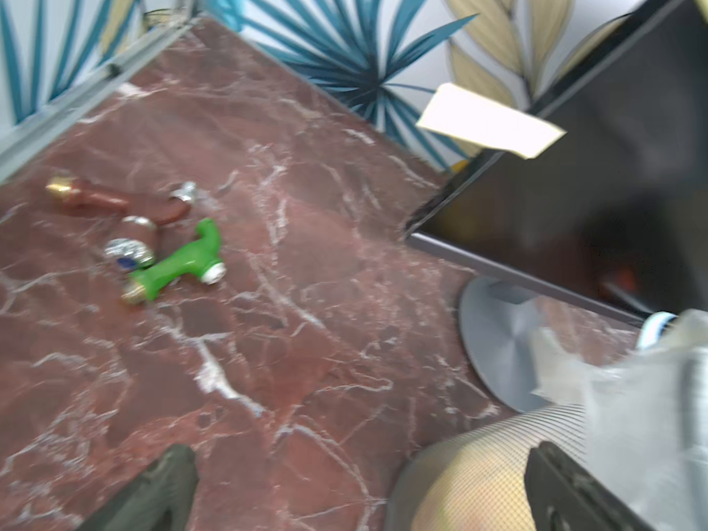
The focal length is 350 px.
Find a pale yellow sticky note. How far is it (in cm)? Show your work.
Location: (462, 115)
Edge pixels: (483, 146), (500, 103)
Apparent size = √((500 - 483)² + (146 - 103)²) = 46 px
Real size ≈ 2.1 cm
Distance = focal length · real size / apparent size = 350 · 2.1 / 46 = 16.0 cm
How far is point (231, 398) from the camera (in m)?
0.312
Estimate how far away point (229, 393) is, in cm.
31.3
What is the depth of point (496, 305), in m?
0.530
